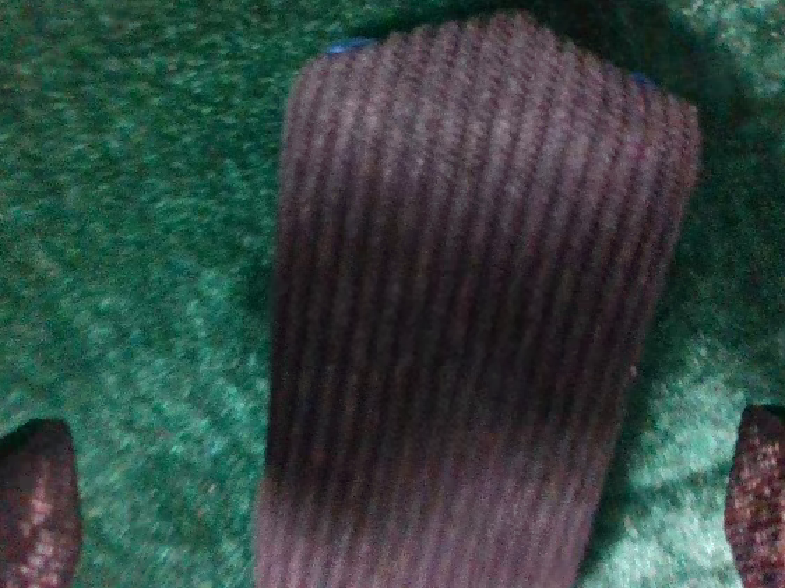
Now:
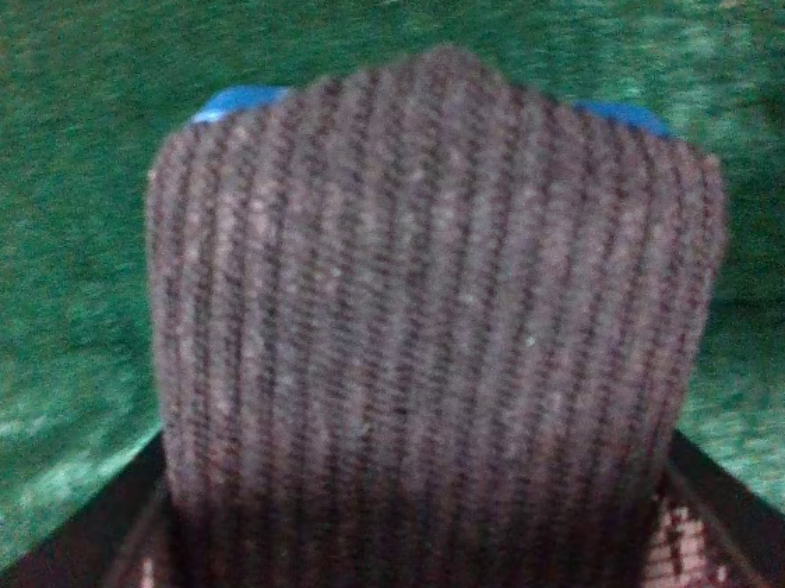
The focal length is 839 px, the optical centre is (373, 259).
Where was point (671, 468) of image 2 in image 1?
on the gripper
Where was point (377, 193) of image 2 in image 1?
moved
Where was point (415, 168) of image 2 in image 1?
moved
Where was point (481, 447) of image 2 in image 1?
moved
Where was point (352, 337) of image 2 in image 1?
moved
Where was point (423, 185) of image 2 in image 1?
moved
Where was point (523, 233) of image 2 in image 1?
moved
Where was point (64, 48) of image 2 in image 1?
out of view
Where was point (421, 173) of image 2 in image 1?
moved
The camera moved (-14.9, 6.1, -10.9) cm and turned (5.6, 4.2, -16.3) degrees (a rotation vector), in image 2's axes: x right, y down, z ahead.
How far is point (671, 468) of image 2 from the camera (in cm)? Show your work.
In image 1: it moves with the camera, so can't triangulate
Depth by eye ≈ 8.6 cm
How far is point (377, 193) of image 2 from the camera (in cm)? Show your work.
In image 1: it moved, so can't triangulate
Depth by eye ≈ 7.5 cm
